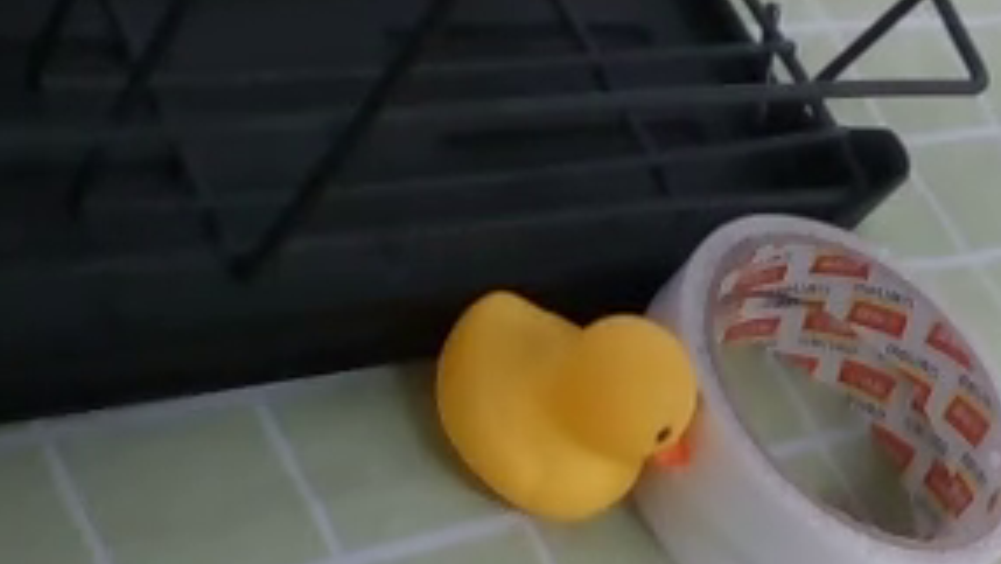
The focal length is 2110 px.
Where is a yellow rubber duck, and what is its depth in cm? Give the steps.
Location: (561, 401)
Endpoints: (435, 389), (682, 434)
Size in pixels = √((682 - 435)² + (434 - 389)²) = 251 px
Actual size ≈ 5.2 cm
Distance = focal length × actual size / size in pixels = 2110 × 5.2 / 251 = 43.7 cm
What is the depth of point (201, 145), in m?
0.428
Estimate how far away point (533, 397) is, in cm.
42.9
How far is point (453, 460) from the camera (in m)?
0.441
